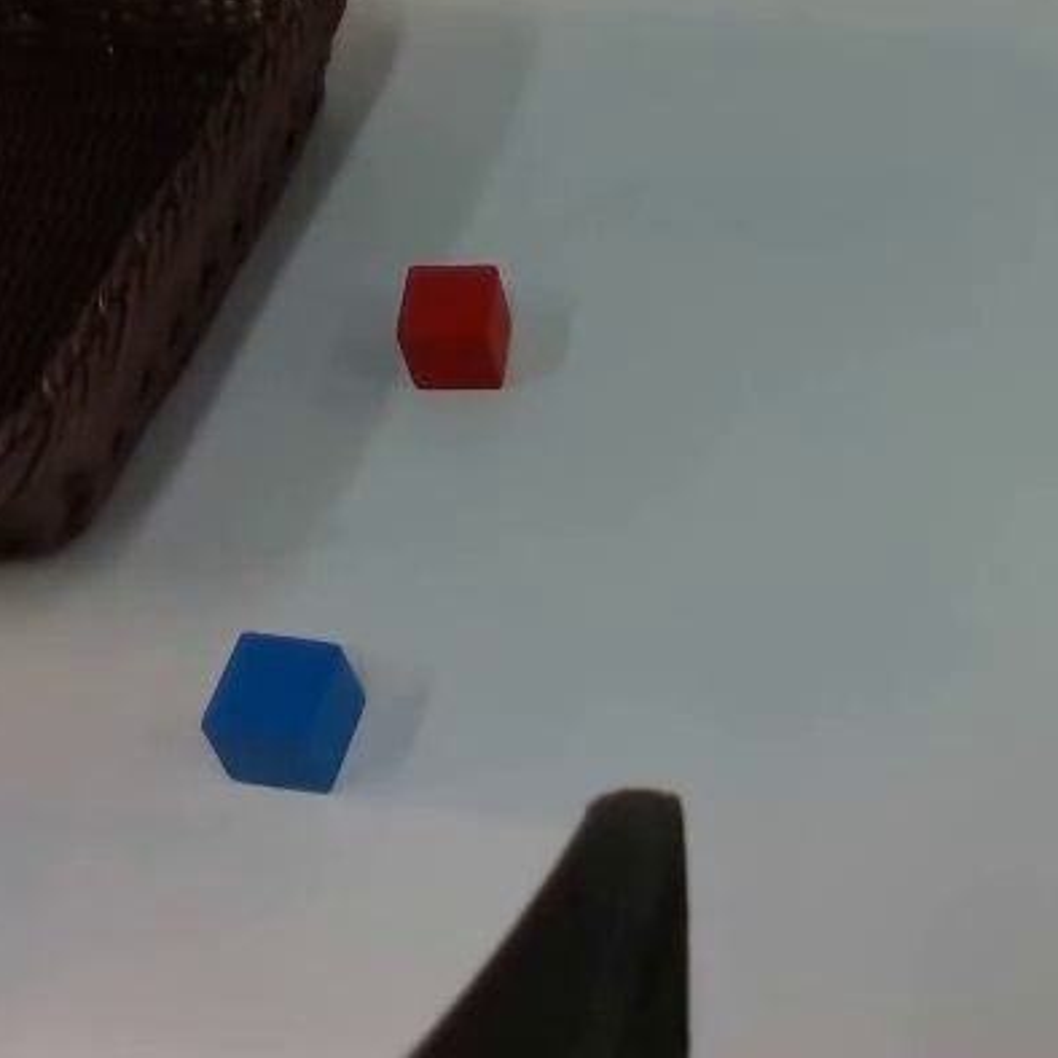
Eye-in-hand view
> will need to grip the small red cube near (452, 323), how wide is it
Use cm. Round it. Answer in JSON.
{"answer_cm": 4}
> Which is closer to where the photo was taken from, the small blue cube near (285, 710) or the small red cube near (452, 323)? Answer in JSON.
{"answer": "small blue cube"}
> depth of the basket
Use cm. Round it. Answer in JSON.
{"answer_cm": 59}
